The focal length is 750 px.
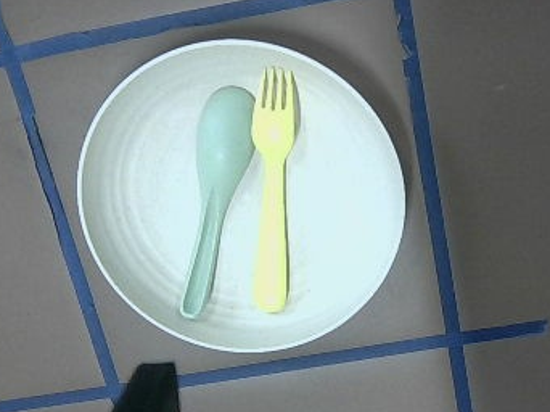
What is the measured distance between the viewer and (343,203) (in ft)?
1.553

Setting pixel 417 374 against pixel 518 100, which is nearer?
pixel 518 100

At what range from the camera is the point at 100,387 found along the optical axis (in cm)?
54.4

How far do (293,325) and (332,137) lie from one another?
126mm

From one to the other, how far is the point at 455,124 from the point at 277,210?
0.122 meters

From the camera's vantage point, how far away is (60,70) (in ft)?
1.550

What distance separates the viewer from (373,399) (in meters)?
0.521

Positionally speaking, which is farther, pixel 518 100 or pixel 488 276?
pixel 488 276

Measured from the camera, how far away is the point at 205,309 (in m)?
0.502

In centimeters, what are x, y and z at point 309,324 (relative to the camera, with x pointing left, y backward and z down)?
(-2.3, -48.8, 7.7)

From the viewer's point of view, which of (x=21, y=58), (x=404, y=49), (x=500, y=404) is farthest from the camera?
(x=500, y=404)

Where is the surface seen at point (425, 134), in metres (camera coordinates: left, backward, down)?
(-0.093, -0.457, -0.044)

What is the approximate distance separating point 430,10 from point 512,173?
11.3 centimetres

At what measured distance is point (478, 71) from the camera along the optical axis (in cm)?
44.0

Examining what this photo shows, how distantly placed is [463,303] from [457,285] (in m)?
0.014

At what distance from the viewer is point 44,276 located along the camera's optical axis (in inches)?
20.48

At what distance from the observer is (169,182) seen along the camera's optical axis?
1.598 ft

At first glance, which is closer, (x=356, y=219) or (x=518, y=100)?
(x=518, y=100)

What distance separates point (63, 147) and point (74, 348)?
14.3 cm

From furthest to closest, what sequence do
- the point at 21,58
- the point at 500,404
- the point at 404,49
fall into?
the point at 500,404 > the point at 21,58 > the point at 404,49

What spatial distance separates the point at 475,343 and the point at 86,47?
31.3 centimetres

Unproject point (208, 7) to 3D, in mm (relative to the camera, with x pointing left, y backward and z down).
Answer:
(39, -449, -117)

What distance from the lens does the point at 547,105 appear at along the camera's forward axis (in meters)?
0.440
